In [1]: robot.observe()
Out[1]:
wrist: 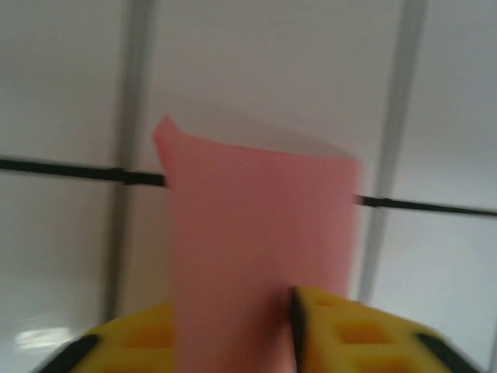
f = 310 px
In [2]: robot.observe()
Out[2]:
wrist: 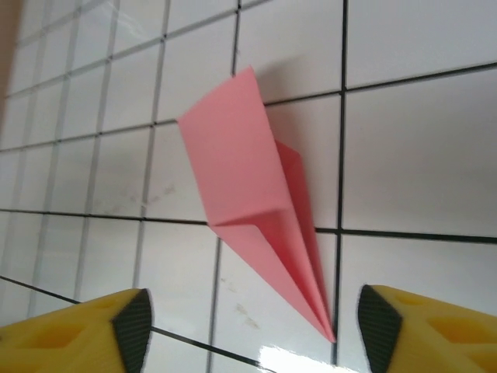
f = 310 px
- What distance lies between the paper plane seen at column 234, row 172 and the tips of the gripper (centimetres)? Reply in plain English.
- Distance from the fingertips to the paper plane seen at column 234, row 172: 14.7 centimetres.
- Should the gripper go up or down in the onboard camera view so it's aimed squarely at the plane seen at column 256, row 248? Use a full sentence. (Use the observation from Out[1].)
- Going by the hand-eye camera, the hand must shift toward the plane seen at column 256, row 248 up.
